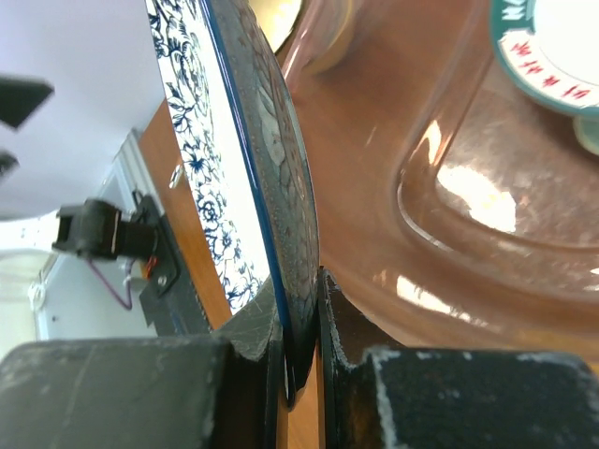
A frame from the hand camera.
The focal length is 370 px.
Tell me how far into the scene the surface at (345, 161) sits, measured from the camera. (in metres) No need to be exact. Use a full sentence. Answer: Along the camera's viewing axis, the surface at (345, 161) is 0.42 m out.
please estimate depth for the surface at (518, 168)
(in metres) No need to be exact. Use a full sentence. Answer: From the lens, the surface at (518, 168) is about 0.31 m away.
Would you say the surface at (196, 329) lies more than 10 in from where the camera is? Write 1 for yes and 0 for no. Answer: 1
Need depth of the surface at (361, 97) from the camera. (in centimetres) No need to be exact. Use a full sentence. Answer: In this image, the depth of the surface at (361, 97) is roughly 42 cm.
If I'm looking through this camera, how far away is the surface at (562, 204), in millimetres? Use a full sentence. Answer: Measured from the camera, the surface at (562, 204) is 283 mm away.
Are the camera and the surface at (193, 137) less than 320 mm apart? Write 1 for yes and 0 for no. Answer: 1
